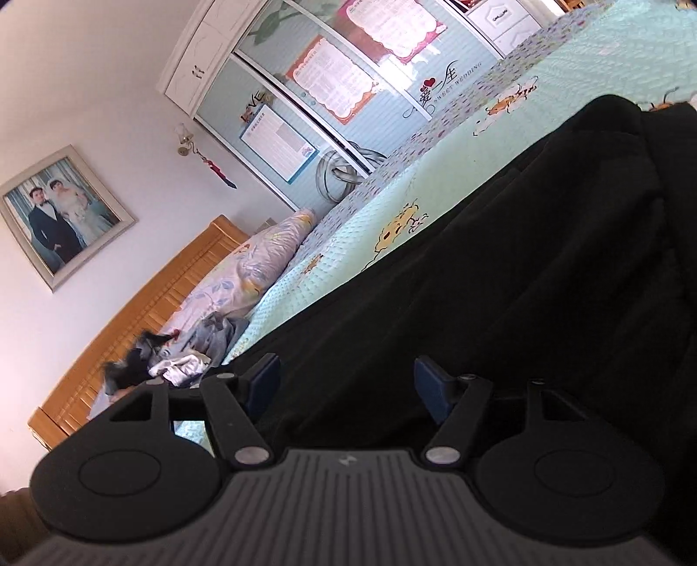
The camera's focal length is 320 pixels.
Compute the norm of the vector from the spot at pixel [539, 91] to the spot at pixel [357, 191]. [metres] -> 1.08
quick q: the spot at pixel [452, 65] under 1m from the cam? -> No.
What distance is the spot at pixel [357, 191] from the camera at (metres)? -> 1.39
Taking 1.1m as the threshold, is the spot at pixel [246, 346] beyond it from the camera? -> No.
Along the viewing direction, how far away is the spot at pixel [539, 91] (metres)? -> 0.35
Has the spot at pixel [249, 213] got more than 3m of space between it and the camera? -> No.
Could you estimate how far the spot at pixel [546, 86] is from the camera (metres)? -> 0.34
Has the spot at pixel [307, 146] got more than 4m of space between it and the camera? -> No.
